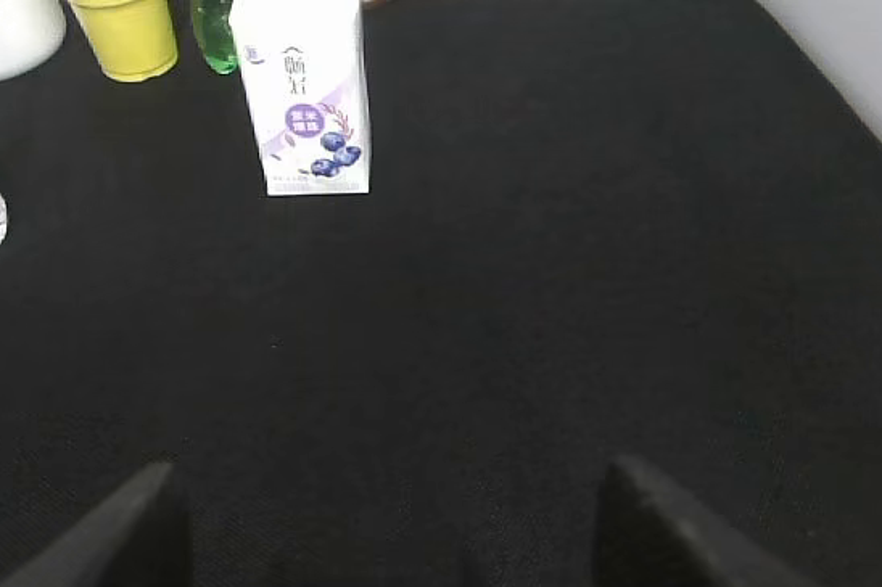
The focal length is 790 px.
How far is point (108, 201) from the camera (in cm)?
40.1
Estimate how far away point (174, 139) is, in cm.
42.8
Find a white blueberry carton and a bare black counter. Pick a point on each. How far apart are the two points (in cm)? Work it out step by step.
White blueberry carton: at (303, 98), depth ≈ 36.0 cm
Bare black counter: at (560, 288), depth ≈ 35.5 cm
Offset in the image plane ≈ 14.5 cm
Depth offset = 36.0 - 35.5 = 0.5 cm
Straight-line distance = sqrt(offset in the image plane^2 + depth offset^2) = sqrt(14.5^2 + 0.5^2) = 14.5 cm
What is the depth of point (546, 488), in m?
0.298
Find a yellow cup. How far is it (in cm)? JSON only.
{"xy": [126, 34], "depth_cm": 44.7}
